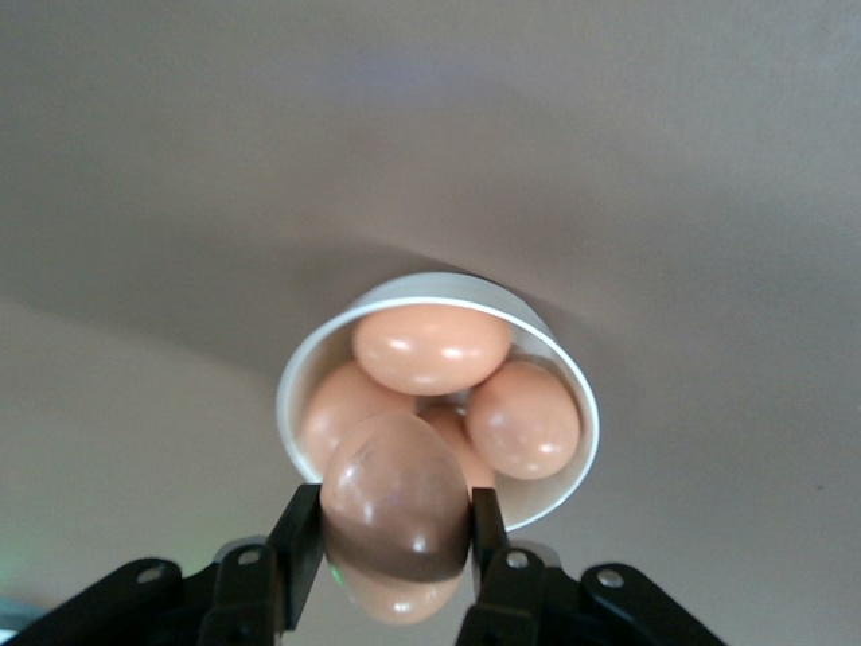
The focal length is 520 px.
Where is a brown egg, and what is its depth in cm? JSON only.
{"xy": [521, 413], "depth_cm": 18.9}
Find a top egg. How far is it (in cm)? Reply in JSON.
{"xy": [428, 350], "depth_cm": 18.3}
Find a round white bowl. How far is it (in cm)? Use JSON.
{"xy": [528, 501], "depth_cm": 21.2}
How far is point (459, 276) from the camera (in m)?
0.204
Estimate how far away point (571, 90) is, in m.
0.172
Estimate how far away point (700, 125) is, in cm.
17.4
